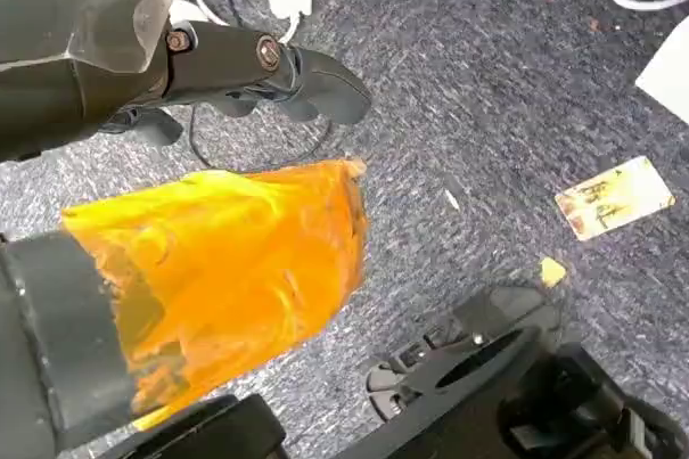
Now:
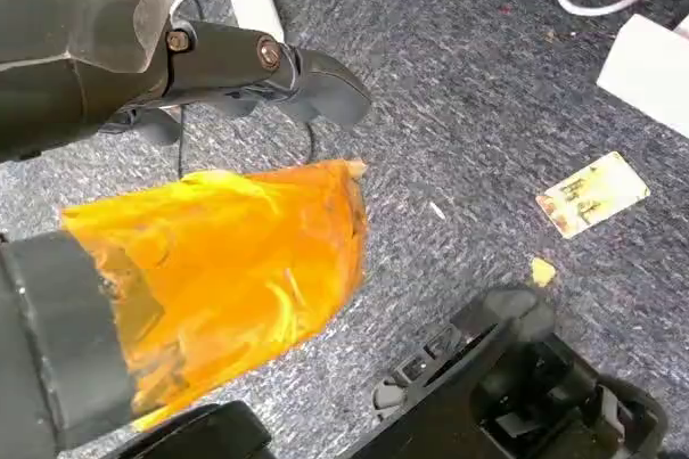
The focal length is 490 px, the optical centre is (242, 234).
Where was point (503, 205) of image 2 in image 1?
[521, 200]
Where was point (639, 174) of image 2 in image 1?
[665, 182]
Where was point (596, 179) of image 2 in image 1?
[619, 183]
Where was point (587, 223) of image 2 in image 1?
[604, 227]
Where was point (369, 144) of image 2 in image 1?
[389, 124]
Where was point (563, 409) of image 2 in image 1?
[588, 429]
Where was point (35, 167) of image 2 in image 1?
hidden
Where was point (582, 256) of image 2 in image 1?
[595, 260]
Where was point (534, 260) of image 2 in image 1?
[545, 259]
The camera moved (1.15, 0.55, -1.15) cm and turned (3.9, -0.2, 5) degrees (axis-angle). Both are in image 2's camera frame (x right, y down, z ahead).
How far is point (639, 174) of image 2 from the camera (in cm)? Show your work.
In image 1: (665, 182)
Lens distortion: too large to triangulate
Depth by eye ≈ 48.8 cm
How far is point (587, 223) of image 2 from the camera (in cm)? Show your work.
In image 1: (604, 227)
Lens distortion: small
Corrected for the turn = (604, 227) rotated by (-3.9, 0.2, -5) degrees = (606, 229)
Shift in x = 606 - 587 = 19 px
Pixels from centre = 606 - 242 = 364 px
Depth = (focal length × move right - pixels from centre × move ahead) / shift = (490 × 1.15 - 364 × (-1.15)) / 19 = (563.5 - (-418.6)) / 19 = 982.1 / 19 = 51.7 cm
